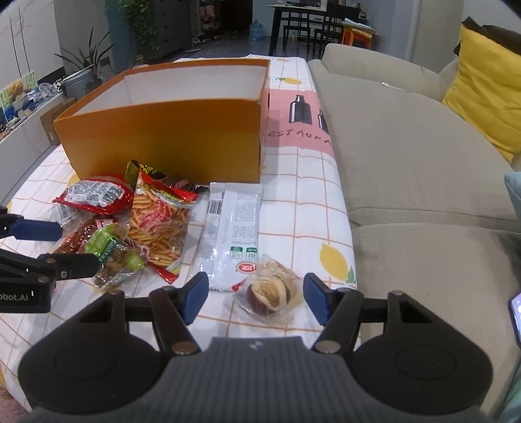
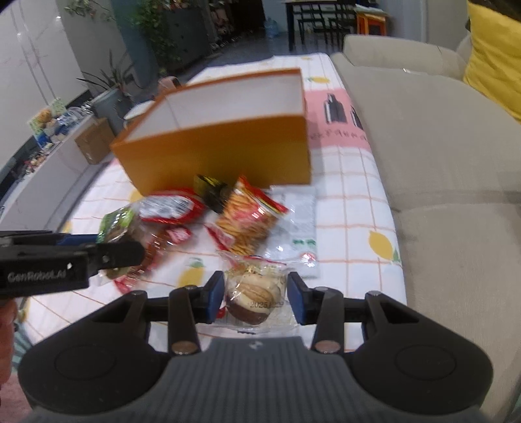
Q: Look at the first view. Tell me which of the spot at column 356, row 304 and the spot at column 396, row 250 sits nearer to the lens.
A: The spot at column 356, row 304.
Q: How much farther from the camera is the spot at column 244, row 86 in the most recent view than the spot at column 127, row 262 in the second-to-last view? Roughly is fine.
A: 23 centimeters.
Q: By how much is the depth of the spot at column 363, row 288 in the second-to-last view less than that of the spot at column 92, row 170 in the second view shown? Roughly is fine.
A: 119 centimeters.
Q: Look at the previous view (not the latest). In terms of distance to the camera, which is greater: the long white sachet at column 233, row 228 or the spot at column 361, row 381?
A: The long white sachet at column 233, row 228.
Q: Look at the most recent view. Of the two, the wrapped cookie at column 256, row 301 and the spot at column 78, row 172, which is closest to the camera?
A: The wrapped cookie at column 256, row 301.
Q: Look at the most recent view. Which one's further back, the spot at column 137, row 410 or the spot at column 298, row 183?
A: The spot at column 298, row 183.
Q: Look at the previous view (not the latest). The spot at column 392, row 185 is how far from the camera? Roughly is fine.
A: 33 centimeters.
